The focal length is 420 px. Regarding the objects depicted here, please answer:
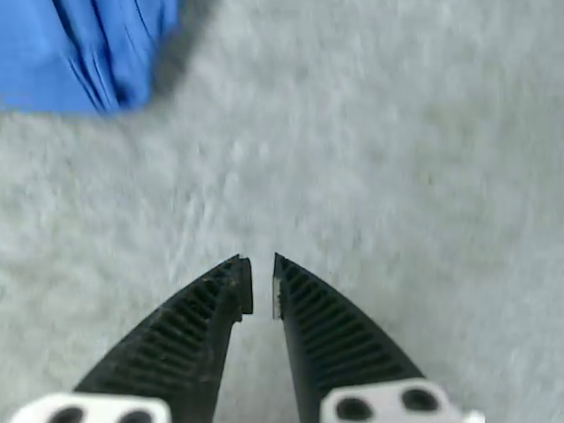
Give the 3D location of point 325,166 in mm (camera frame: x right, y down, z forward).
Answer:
(22, -23, 211)

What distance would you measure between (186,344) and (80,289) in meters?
0.151

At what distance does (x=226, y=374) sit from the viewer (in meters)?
0.245

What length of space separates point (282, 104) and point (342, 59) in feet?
0.112

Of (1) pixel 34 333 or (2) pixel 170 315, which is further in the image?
(1) pixel 34 333

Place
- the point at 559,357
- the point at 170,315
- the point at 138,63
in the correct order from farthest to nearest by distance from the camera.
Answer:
1. the point at 559,357
2. the point at 138,63
3. the point at 170,315

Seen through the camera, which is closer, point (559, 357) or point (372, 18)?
point (372, 18)

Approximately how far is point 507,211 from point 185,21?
0.190 metres

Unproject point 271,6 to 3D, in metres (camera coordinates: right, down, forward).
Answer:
(-0.005, -0.091, 0.186)

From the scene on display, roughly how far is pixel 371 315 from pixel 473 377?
8.4cm

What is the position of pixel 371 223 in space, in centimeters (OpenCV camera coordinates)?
(4.8, 0.6, 22.4)

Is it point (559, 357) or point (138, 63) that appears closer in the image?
point (138, 63)

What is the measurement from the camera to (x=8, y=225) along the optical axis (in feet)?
0.671

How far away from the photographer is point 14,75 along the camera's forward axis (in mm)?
178

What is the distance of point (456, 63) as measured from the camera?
0.201 meters

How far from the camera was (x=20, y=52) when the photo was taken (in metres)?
0.175

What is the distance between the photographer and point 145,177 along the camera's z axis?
0.204 metres

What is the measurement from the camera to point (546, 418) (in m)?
0.285

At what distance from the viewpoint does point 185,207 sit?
210 mm

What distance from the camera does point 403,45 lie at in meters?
0.196

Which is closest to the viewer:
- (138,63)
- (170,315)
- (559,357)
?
(170,315)

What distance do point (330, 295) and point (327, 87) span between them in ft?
0.389

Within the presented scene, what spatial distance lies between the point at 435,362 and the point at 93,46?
0.250 meters
